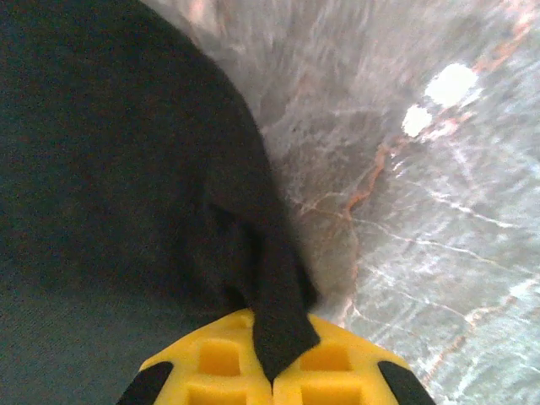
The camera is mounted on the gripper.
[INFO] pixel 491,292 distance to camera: 90mm
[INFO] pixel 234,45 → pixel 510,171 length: 66mm
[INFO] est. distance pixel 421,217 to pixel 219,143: 51mm
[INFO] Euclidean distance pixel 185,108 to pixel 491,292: 93mm
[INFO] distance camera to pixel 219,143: 72mm
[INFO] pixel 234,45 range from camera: 63mm
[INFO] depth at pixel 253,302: 85mm
